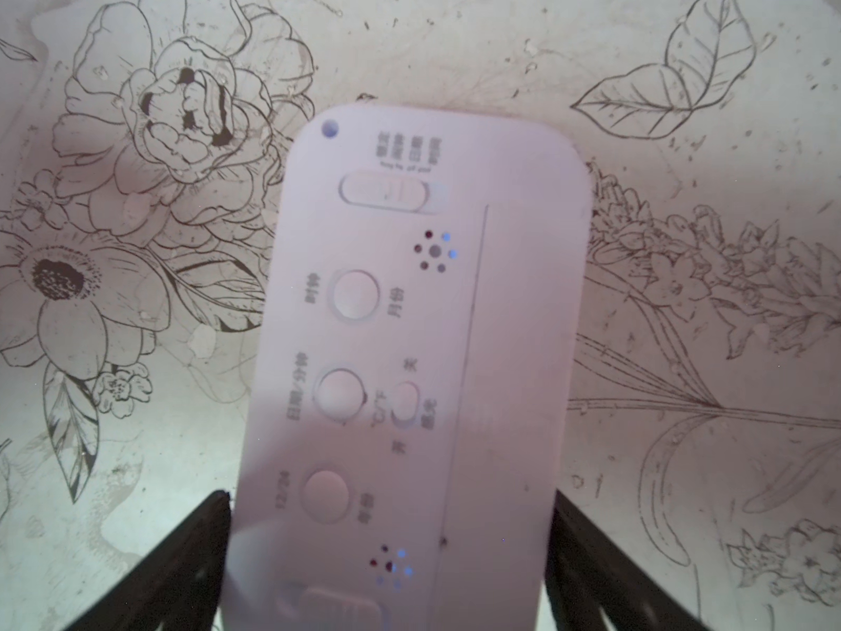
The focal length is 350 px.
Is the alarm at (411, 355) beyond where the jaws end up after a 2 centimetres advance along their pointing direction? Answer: No.
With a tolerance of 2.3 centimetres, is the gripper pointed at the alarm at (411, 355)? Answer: No.
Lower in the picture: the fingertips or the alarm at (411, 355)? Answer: The fingertips.
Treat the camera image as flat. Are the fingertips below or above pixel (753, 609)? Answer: Above.
